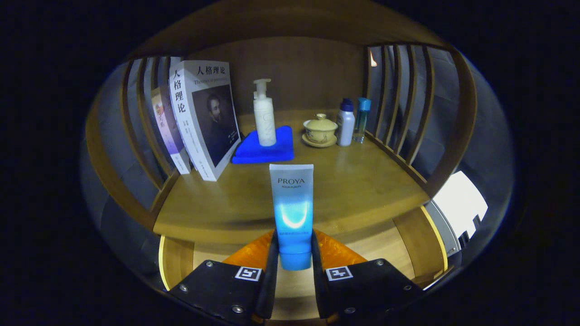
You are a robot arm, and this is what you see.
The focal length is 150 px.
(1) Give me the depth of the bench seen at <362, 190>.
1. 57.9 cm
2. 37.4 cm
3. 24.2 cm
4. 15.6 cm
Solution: 3.
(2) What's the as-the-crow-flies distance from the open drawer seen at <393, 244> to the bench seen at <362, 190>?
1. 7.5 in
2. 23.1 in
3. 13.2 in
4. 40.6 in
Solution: 1.
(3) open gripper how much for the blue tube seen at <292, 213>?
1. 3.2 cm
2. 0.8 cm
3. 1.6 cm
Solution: 1.
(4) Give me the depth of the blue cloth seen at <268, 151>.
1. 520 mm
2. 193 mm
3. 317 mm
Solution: 3.
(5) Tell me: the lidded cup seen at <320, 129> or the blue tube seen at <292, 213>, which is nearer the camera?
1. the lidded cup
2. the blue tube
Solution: 2.
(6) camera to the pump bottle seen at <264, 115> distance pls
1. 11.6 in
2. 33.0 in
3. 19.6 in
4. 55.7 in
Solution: 1.
